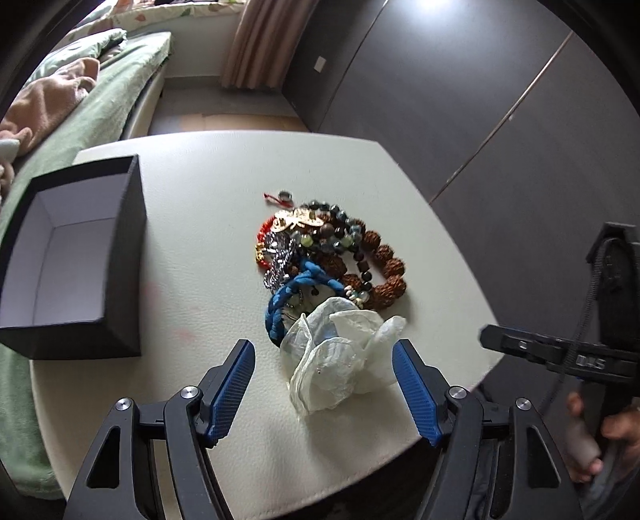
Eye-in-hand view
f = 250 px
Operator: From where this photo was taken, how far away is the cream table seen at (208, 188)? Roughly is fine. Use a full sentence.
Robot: The depth at the cream table seen at (208, 188) is 19 centimeters.
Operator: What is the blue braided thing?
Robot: A braided cord bracelet
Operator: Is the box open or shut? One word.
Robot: Open
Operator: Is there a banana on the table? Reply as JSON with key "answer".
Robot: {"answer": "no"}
